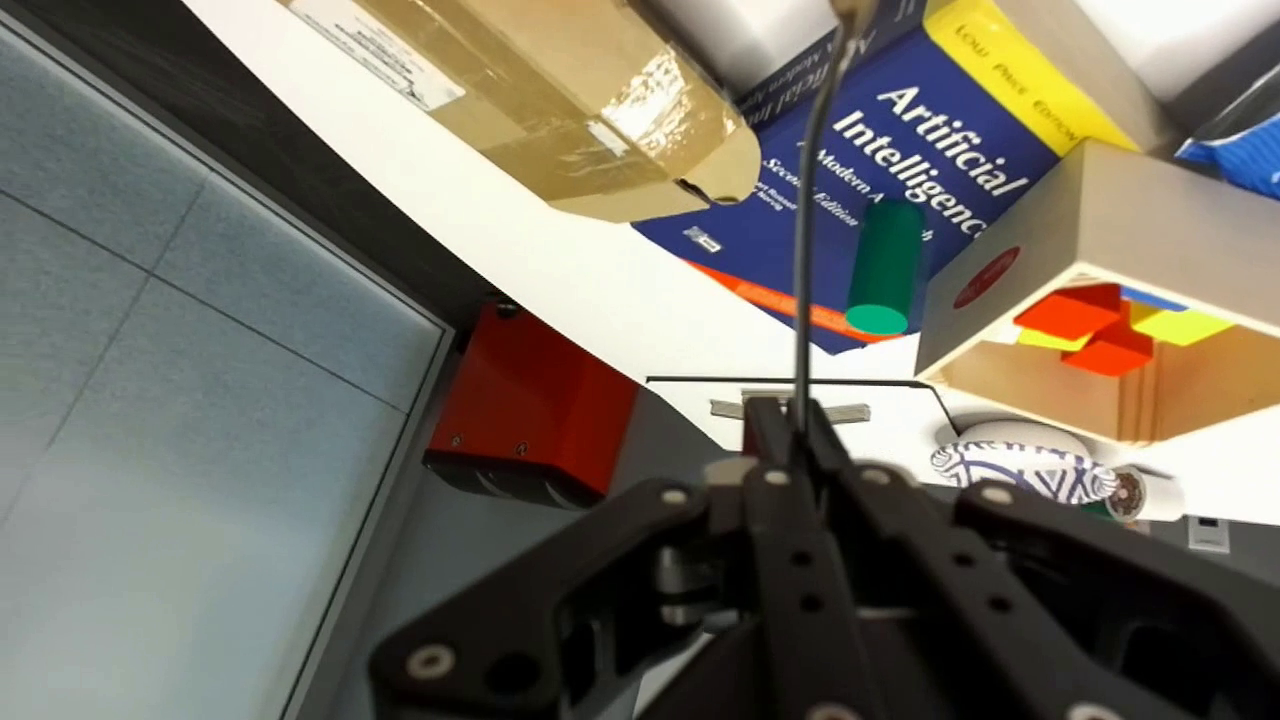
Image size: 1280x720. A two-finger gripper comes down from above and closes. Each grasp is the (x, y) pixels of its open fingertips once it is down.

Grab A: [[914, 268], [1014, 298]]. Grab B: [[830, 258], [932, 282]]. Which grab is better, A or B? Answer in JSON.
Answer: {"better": "B", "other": "finger_hits_object"}

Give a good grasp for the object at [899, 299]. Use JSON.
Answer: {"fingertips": [[833, 261], [939, 272]]}

